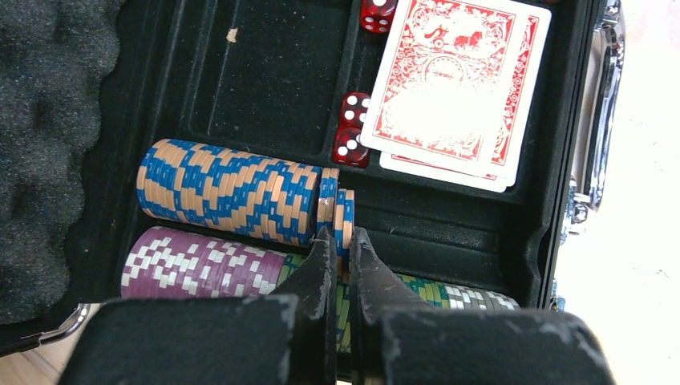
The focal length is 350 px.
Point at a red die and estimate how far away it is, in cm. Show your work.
Pixel: (374, 22)
Endpoints: (360, 16), (393, 16)
Apparent size = 393 - 360 = 33 px
Physical size ≈ 1.7 cm
Distance = focal length × physical size / apparent size = 350 × 1.7 / 33 = 18.0 cm
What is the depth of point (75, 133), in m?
0.15
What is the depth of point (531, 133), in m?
0.17
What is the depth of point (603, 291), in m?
0.19
